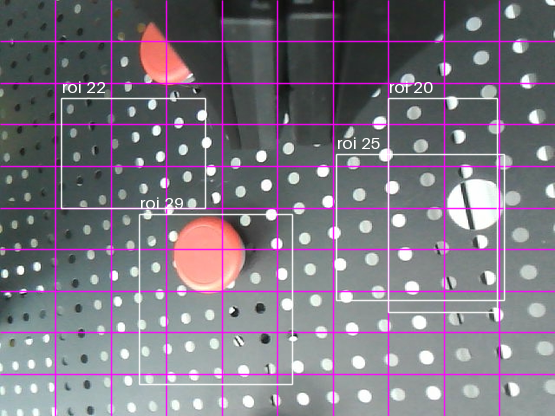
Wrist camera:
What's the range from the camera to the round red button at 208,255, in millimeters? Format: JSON {"value_mm": 217}
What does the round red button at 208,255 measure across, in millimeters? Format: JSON {"value_mm": 38}
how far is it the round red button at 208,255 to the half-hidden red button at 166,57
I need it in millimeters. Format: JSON {"value_mm": 108}
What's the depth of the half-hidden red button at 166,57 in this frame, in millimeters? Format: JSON {"value_mm": 228}
